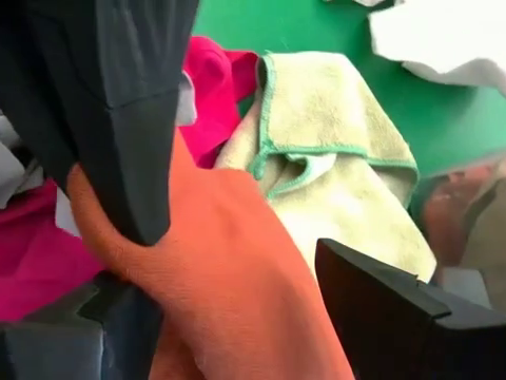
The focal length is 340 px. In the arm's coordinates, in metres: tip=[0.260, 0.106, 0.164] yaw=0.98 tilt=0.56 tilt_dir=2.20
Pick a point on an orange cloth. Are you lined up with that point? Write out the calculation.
Orange cloth: at (230, 263)
Going straight down, the gripper lands at: (244, 249)
Error right in the image ~ -0.009 m
Error up in the image ~ -0.004 m
Image right, in the arm's axes = (cos(yaw), sin(yaw)) = (cos(0.98), sin(0.98)) = (0.557, 0.830)
Image up, in the arm's axes = (-sin(yaw), cos(yaw)) = (-0.830, 0.557)
Move = error right * image right + error up * image up = -0.009 * (0.557, 0.830) + (-0.004) * (-0.830, 0.557) = (-0.002, -0.010) m
New position = tip + move = (0.260, 0.106) + (-0.002, -0.010) = (0.258, 0.096) m
Length of the move = sqrt((-0.002)**2 + (-0.010)**2) = 0.010 m
Lined up (within 0.02 m)? 0.010 < 0.02, so yes
